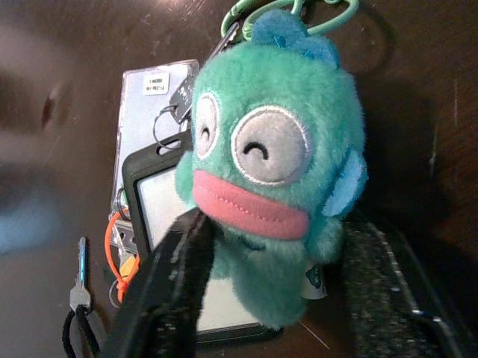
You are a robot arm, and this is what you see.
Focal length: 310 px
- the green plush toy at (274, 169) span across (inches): 2.0
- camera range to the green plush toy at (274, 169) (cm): 8.3
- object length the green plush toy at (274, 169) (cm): 8.7
